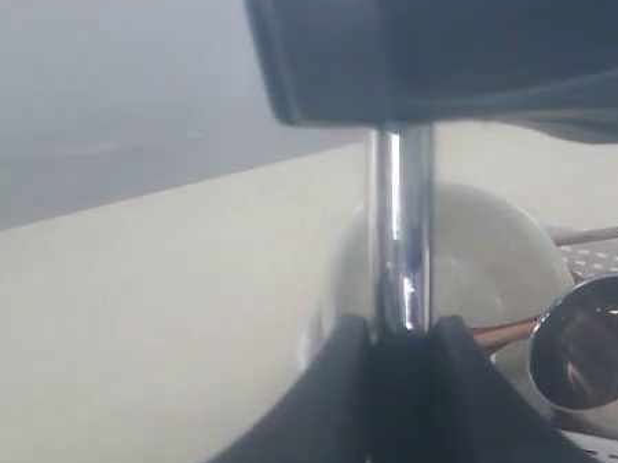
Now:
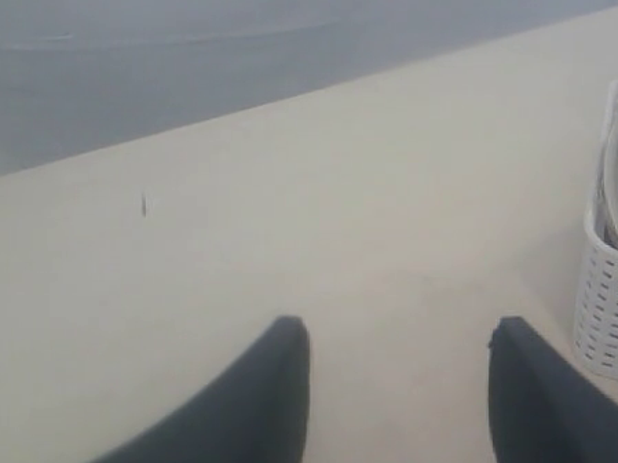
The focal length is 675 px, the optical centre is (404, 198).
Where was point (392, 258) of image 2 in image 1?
[131, 394]
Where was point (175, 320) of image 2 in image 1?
out of view
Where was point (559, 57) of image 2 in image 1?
[347, 174]
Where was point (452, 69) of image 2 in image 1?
[238, 186]
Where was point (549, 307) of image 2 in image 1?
hidden
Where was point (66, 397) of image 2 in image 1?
out of view
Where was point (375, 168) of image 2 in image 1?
[133, 293]
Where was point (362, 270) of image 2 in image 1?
[92, 411]
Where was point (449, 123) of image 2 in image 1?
[225, 241]
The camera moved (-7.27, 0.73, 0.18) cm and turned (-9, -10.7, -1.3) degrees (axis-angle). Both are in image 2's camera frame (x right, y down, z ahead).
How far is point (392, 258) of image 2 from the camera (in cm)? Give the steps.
Same point in image 1: (131, 394)
Lens distortion: small
Corrected for the turn = (131, 394) rotated by (9, 10.7, 1.3) degrees = (272, 271)
Parallax in x = 272 - 392 = -120 px
Pixels from centre = 272 - 404 = -132 px
Depth = (focal length * move right - pixels from centre * move ahead) / parallax = (675 * (-7.27) - (-132) * 0.18) / (-120) = (-4907.25 - (-23.76)) / (-120) = -4883.49 / (-120) = 40.7 cm
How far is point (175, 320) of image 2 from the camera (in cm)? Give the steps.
Same point in image 1: out of view, so can't triangulate
Estimated depth ≈ 38.3 cm
